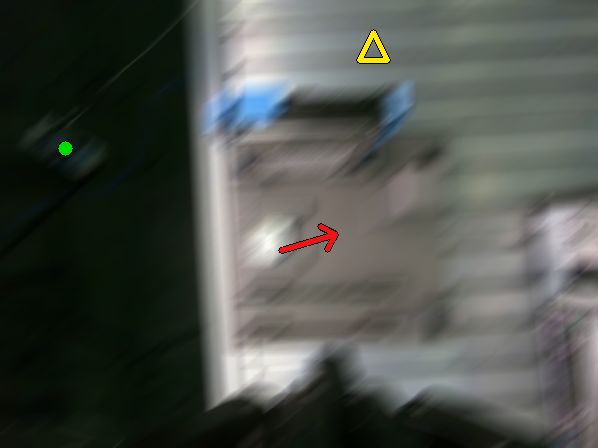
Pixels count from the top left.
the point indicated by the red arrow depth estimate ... 367 mm
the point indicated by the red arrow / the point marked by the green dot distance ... 1164 mm
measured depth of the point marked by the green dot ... 1179 mm
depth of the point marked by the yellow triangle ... 381 mm
